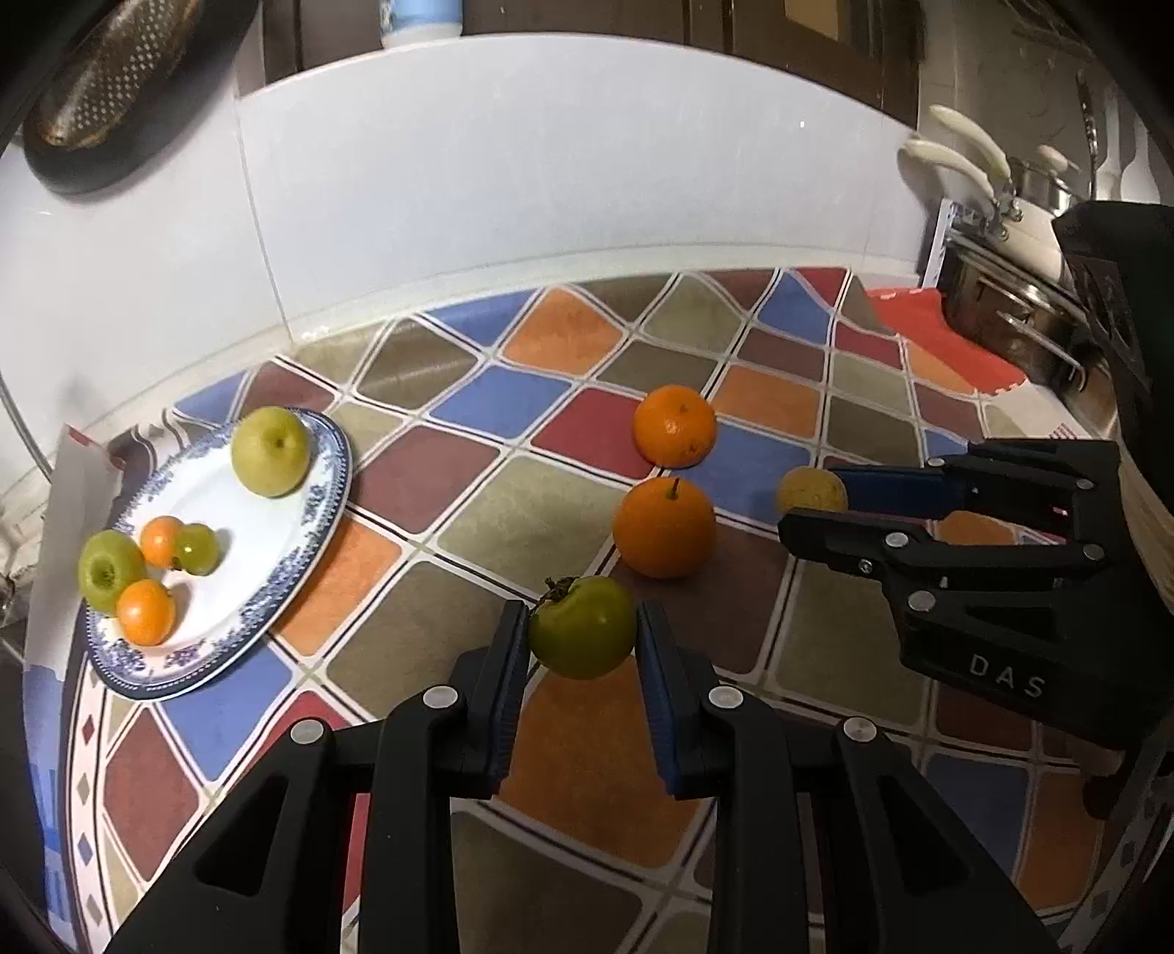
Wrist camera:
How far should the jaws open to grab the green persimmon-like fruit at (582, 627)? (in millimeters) roughly 28 millimeters
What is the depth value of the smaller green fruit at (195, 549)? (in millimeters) roughly 170 millimeters
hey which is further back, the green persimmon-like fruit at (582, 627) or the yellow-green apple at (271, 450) the yellow-green apple
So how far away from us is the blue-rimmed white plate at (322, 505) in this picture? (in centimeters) roughly 19.9 centimeters
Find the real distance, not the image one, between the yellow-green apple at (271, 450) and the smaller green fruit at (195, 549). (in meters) roughly 0.069 meters
